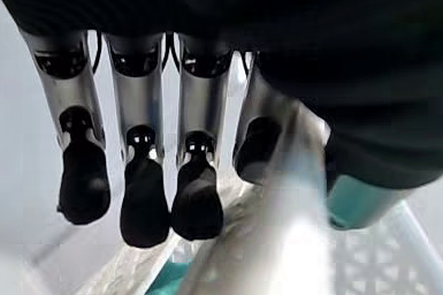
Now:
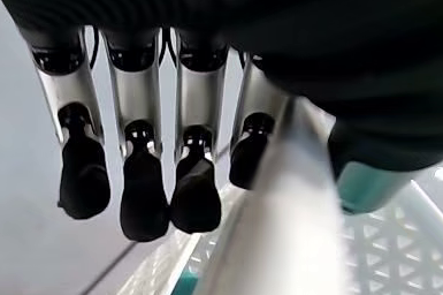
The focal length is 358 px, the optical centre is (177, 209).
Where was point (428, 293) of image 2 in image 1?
hidden
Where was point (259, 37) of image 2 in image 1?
on the gripper
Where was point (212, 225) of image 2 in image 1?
on the gripper
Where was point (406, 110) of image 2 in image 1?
on the gripper
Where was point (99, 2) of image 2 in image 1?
on the gripper
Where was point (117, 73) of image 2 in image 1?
on the gripper
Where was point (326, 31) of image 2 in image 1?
on the gripper
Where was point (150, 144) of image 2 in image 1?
on the gripper
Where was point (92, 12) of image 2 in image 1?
on the gripper
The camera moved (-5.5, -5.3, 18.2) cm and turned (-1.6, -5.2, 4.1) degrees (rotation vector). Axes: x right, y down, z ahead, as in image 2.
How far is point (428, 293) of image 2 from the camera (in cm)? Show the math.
Same point in image 1: hidden, so can't triangulate
Estimated depth ≈ 20.0 cm
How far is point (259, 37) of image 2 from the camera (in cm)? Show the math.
Same point in image 1: it moves with the camera, so can't triangulate
Estimated depth ≈ 6.2 cm
